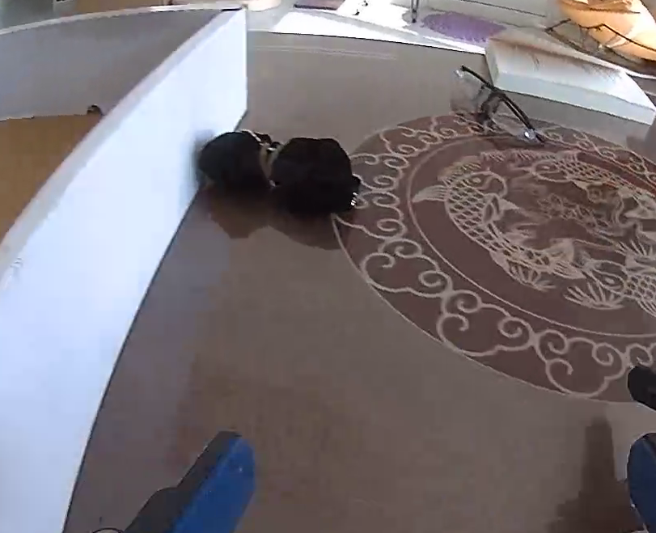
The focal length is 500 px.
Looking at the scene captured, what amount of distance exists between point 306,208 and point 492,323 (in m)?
0.143

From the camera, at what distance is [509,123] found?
432 millimetres

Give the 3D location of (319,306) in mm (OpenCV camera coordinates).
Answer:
(-5, 22, 268)

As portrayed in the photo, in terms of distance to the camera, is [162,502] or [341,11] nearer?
[162,502]

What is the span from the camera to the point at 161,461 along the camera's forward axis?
0.664 ft

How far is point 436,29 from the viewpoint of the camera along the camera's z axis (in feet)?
7.458

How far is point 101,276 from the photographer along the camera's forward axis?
0.725 feet

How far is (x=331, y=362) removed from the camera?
0.241m

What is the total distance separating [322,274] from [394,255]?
0.146ft

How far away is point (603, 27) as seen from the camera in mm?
1689

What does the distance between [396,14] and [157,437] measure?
2656 mm

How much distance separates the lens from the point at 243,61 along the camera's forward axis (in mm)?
400

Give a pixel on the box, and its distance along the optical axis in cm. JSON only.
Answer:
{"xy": [45, 259], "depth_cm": 17.3}

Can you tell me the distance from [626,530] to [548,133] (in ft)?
1.187

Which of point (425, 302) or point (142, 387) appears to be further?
point (425, 302)

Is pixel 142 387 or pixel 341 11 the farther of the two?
pixel 341 11

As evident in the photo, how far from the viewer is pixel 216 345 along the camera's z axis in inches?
9.81

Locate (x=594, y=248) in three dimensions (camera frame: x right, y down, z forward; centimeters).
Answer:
(17.9, -1.4, 30.3)
